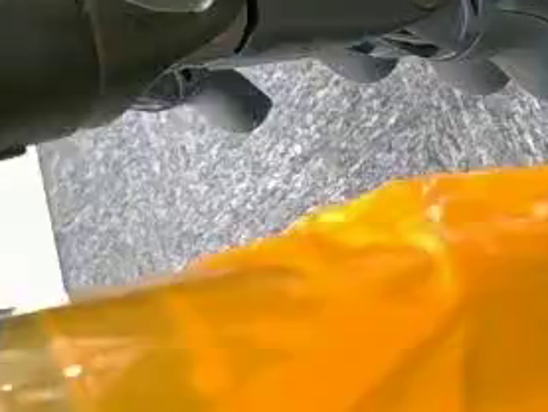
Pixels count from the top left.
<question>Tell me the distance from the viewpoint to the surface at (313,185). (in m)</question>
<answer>0.898 m</answer>
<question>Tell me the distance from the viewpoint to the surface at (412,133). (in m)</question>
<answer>0.790 m</answer>
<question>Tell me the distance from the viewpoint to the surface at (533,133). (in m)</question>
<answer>0.678 m</answer>
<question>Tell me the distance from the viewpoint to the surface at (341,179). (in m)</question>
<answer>0.863 m</answer>
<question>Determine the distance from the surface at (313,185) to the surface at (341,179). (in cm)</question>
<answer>4.4 cm</answer>
